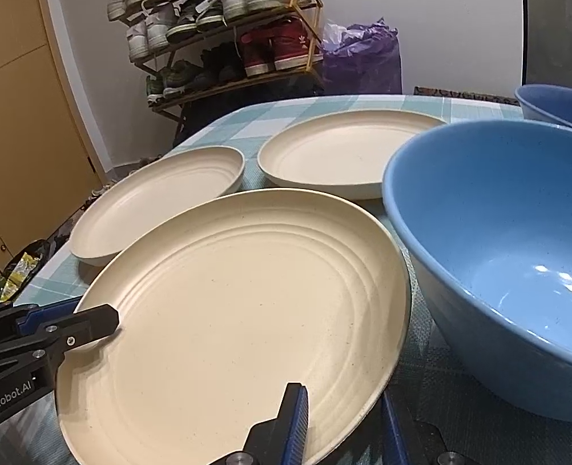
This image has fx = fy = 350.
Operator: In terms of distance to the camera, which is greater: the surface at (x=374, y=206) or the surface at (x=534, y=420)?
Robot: the surface at (x=374, y=206)
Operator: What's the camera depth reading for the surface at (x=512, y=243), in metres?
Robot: 0.17 metres
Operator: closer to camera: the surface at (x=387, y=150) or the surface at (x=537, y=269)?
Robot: the surface at (x=537, y=269)
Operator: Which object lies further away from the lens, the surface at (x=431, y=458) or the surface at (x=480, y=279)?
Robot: the surface at (x=480, y=279)
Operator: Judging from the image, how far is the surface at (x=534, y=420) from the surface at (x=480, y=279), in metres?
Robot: 0.08 metres
